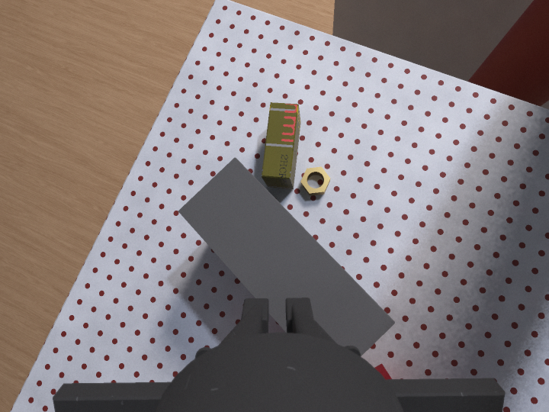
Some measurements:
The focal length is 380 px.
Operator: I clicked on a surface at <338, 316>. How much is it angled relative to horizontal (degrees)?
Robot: 0
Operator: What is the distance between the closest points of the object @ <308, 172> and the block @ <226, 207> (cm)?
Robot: 2.4
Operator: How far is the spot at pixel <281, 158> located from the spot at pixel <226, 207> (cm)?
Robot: 7.1
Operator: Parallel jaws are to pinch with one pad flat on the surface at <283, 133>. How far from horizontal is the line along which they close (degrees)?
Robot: 90
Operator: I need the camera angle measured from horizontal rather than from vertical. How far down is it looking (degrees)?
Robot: 79
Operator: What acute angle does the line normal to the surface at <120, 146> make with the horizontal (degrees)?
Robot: 90
